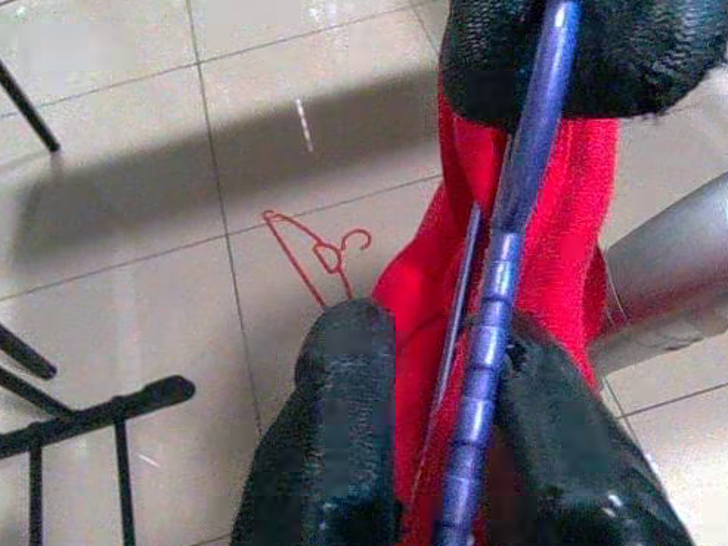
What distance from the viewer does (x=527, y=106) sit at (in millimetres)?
73

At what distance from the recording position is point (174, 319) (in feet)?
3.37

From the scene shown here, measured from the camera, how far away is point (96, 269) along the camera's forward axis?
3.589 ft

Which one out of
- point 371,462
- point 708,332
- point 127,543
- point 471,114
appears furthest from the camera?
point 127,543

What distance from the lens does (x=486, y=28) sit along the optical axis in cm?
7.9

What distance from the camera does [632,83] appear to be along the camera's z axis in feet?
0.23

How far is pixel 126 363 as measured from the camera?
1.00 metres

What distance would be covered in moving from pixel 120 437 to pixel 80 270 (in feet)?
1.10

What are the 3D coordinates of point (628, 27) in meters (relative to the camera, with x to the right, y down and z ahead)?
(0.031, -0.029, 0.070)

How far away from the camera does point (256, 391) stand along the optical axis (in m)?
0.95

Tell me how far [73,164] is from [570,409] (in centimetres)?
133.2

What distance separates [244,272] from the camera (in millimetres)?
1062

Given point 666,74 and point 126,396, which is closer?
point 666,74

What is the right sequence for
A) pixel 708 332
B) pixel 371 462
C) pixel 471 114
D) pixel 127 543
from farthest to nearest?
pixel 127 543 > pixel 708 332 > pixel 471 114 > pixel 371 462

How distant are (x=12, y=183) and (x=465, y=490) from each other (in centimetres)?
137.5

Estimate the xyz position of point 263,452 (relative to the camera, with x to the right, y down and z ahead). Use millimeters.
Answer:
(-12, 21, 68)

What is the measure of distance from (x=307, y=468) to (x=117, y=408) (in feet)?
3.26

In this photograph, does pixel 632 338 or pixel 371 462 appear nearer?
pixel 371 462

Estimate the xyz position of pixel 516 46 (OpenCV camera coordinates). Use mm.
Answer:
(20, -30, 78)

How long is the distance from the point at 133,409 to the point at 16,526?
232 millimetres

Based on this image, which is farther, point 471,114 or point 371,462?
point 471,114

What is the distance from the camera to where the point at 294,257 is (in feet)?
3.50

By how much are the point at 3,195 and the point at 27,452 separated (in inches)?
21.40
